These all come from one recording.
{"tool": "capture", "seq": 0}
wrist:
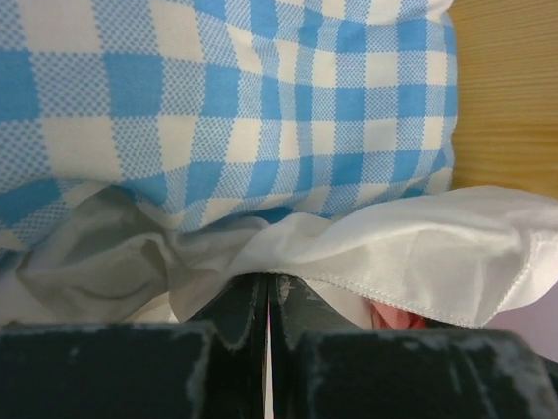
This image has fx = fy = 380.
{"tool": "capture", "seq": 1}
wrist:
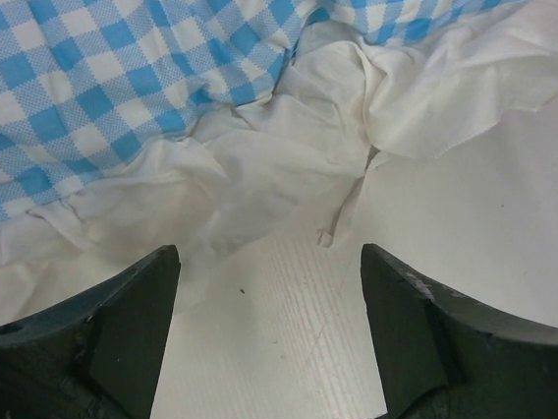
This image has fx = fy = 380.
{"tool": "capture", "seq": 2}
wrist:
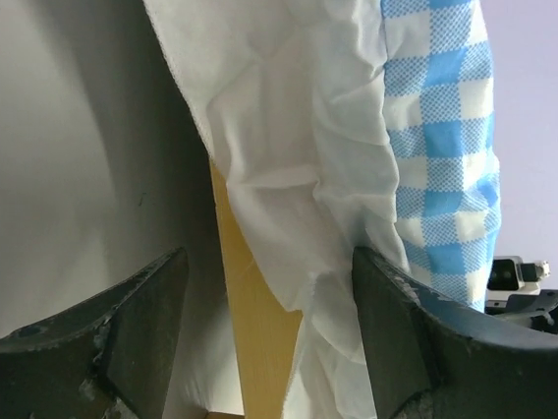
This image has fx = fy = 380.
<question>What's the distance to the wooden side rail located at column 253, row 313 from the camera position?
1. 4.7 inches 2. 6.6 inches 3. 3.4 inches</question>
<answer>2</answer>
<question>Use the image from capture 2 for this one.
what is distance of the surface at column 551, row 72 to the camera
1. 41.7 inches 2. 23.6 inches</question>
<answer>2</answer>
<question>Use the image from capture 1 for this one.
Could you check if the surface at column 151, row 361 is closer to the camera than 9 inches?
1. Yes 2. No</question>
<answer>1</answer>
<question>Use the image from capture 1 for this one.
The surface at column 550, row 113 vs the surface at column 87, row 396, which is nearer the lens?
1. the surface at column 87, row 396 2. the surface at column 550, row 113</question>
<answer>1</answer>
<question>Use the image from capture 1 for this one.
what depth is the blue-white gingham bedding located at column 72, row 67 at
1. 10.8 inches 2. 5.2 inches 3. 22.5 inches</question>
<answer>2</answer>
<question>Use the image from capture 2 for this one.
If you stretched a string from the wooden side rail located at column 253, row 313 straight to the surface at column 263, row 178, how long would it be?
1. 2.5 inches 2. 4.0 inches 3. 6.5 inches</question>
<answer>1</answer>
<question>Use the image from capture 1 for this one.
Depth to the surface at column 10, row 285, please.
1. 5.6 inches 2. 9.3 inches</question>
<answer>1</answer>
